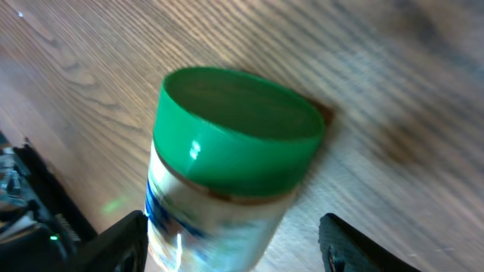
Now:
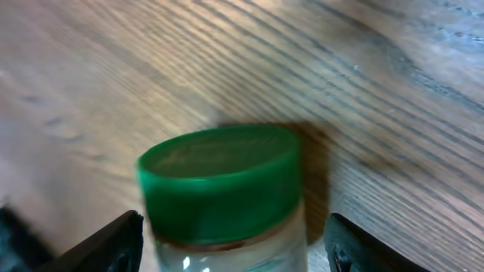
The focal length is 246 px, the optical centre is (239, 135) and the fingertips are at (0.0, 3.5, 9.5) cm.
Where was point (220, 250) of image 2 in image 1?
[208, 195]
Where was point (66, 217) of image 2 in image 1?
[80, 161]
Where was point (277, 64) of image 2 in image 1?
[292, 22]
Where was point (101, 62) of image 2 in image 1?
[121, 8]
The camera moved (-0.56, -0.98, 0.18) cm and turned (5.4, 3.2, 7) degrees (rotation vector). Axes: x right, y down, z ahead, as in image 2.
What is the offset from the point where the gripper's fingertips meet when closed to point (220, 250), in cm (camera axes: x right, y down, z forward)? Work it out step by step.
Match in image 1: (208, 195)
Lens distortion: small
Corrected for the turn = (208, 195) rotated by (-5.4, -3.2, -7) degrees = (202, 225)
Disparity in y = 225 − 250 = -25 px
Pixels from centre = 225 − 135 = 90 px
Depth = (focal length × move down − pixels from centre × move ahead) / disparity = (246 × (-0.98) − 90 × 0.18) / (-25) = (-241.08 − 16.2) / (-25) = -257.28 / (-25) = 10.3 cm
Right of the camera = (x − centre x) × depth / focal length = (220 − 239) × 10.3 / 246 = -0.8 cm
Down from the camera = (y − centre y) × depth / focal length = (250 − 135) × 10.3 / 246 = 4.8 cm
Offset = (right, down, depth) − fingertips = (-0.8, 4.8, 10.3) − (0.0, 3.5, 9.5) = (-0.8, 1.3, 0.8) cm
Would the fingertips close on that exact spot? maybe
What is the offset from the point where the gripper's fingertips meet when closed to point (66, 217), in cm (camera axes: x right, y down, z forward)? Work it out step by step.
Match in image 1: (80, 161)
Lens distortion: small
Corrected for the turn = (80, 161) rotated by (-5.4, -3.2, -7) degrees = (63, 208)
Disparity in y = 208 − 217 = -9 px, too small to triangulate
Depth ≈ 26.1 cm
Right of the camera ≈ -18.6 cm
Down from the camera ≈ 8.9 cm
Offset = (right, down, depth) − fingertips = (-18.6, 8.9, 26.1) − (0.0, 3.5, 9.5) = (-18.6, 5.4, 16.6) cm
Would the fingertips close on that exact spot? no
